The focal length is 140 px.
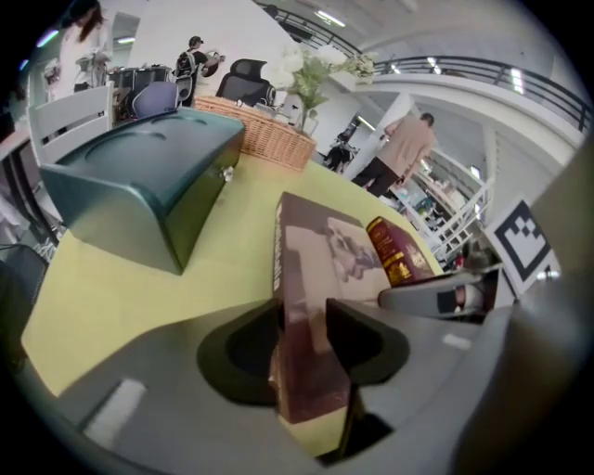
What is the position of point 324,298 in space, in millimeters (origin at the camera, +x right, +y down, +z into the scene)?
(22, 59, 112)

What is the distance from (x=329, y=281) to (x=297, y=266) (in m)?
0.03

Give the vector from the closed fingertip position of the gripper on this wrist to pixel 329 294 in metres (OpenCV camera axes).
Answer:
(0.019, 0.003, 0.006)

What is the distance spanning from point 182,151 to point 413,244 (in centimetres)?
45.1

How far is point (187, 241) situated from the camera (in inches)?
3.75

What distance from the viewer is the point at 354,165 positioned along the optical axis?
104.50 inches

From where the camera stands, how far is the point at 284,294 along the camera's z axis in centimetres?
10.4

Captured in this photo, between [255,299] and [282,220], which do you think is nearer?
[255,299]

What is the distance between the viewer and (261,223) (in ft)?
0.59

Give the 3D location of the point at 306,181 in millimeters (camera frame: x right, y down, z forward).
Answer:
(21, -127, 347)

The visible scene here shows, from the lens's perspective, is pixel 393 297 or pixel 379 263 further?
pixel 379 263

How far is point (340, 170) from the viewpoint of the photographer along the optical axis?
3.51 metres

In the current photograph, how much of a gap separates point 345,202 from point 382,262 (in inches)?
7.58

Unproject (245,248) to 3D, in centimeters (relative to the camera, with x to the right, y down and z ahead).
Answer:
(-5.7, 1.9, 14.5)

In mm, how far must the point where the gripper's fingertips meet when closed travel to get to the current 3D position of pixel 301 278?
14

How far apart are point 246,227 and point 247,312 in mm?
112

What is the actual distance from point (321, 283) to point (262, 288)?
0.183ft

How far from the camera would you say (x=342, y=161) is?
3.46 metres

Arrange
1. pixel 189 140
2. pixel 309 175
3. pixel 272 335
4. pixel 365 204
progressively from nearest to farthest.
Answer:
1. pixel 272 335
2. pixel 189 140
3. pixel 309 175
4. pixel 365 204

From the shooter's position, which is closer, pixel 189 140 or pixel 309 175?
pixel 189 140

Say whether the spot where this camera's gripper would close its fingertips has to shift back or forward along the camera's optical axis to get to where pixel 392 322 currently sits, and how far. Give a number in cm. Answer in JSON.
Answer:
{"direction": "back", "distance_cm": 5.8}

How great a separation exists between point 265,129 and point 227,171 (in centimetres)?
19.7

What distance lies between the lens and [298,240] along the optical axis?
0.14m

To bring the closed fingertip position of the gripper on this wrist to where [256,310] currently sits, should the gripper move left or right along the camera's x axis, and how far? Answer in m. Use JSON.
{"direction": "left", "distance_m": 0.033}

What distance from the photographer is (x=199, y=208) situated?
0.11 metres

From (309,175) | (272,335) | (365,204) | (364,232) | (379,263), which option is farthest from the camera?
(365,204)

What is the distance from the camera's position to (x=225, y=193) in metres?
0.18
